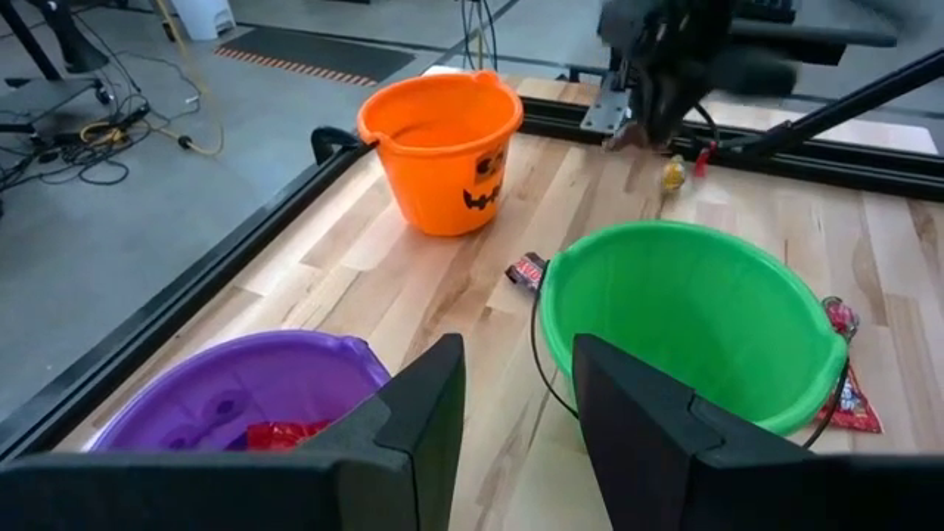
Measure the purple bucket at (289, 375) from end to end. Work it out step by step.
True span: about 14.6 cm
Edges: (104, 432), (373, 354)
Apparent span = sqrt((373 - 104)^2 + (432 - 354)^2) = 280 px
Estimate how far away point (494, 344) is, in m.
0.437
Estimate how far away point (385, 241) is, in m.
0.545
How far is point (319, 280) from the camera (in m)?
0.507
